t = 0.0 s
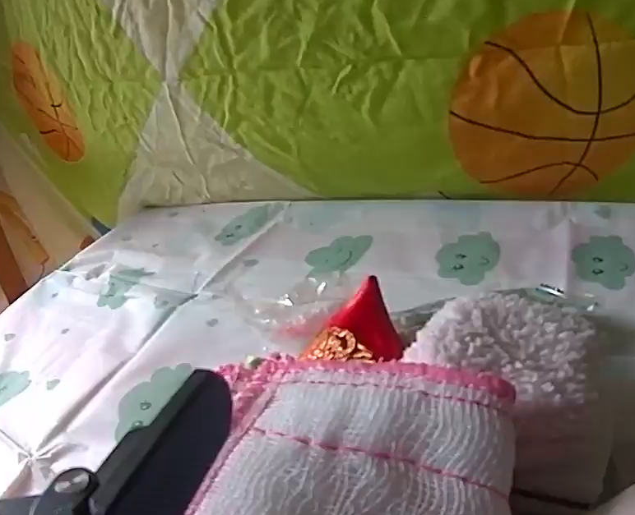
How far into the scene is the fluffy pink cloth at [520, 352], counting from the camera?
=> 6.0 in
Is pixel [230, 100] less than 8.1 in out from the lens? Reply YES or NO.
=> NO
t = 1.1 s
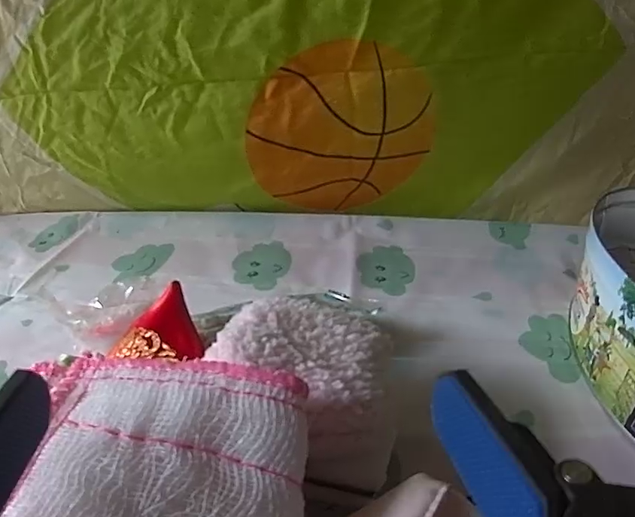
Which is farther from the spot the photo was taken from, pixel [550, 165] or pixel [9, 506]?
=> Pixel [550, 165]
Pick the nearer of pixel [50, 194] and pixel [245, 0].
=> Pixel [245, 0]
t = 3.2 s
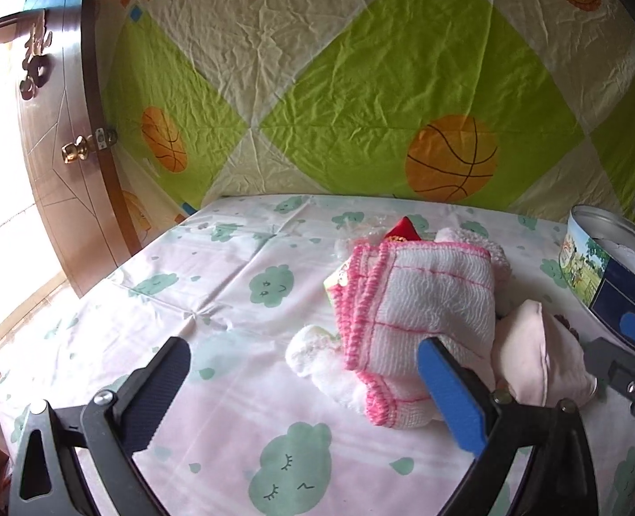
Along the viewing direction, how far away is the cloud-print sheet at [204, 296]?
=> 10.5 in
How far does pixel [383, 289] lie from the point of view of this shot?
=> 6.1 in
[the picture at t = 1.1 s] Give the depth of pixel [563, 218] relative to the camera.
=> 15.4 in
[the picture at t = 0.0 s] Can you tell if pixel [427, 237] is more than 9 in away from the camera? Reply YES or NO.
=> YES
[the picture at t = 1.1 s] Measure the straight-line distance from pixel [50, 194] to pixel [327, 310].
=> 13.7 in
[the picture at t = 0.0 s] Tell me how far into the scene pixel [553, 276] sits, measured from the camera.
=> 11.3 in
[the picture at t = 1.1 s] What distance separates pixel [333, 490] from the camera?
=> 6.6 in
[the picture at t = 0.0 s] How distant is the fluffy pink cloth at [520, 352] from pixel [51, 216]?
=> 28.1 in
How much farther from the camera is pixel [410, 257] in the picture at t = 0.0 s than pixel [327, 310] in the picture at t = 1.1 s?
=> 6.1 in
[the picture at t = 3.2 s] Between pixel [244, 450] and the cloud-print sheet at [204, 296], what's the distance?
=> 6.8 in
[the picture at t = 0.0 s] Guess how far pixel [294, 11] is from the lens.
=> 13.3 in
